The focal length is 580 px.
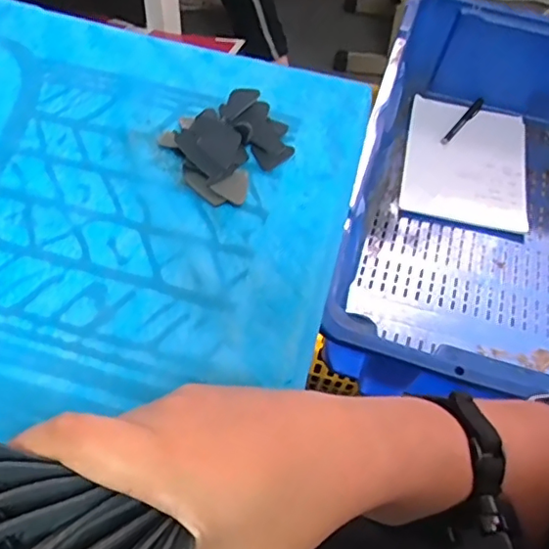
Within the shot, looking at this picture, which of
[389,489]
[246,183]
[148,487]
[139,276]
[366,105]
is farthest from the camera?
[366,105]

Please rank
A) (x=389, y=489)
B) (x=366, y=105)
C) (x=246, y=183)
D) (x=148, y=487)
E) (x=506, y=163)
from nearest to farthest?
(x=148, y=487)
(x=389, y=489)
(x=246, y=183)
(x=366, y=105)
(x=506, y=163)

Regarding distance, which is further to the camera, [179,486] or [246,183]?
[246,183]

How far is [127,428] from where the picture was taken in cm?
20.2

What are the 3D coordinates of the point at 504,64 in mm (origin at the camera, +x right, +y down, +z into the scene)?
(401, -367, 1008)

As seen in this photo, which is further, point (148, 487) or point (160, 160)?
point (160, 160)

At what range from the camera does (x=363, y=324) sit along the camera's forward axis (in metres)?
0.592

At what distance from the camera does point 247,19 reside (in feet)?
4.886

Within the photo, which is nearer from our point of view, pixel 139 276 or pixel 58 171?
pixel 139 276

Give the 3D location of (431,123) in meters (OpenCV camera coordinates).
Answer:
(0.272, -0.261, 1.003)

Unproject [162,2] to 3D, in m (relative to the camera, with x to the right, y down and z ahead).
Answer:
(-0.228, -0.555, 1.187)

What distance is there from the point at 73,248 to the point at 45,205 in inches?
1.69

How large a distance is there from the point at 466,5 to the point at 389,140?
251mm

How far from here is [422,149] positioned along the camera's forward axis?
37.50 inches

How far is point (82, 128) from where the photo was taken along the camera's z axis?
0.430 meters

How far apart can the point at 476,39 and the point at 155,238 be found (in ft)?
2.738

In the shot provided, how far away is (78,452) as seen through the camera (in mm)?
191

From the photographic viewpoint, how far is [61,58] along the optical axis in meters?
0.472

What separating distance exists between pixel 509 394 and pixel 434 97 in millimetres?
678

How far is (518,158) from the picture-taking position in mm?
977

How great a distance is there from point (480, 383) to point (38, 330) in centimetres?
40.9

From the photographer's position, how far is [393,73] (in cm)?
84.5

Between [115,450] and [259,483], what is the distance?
0.050 meters
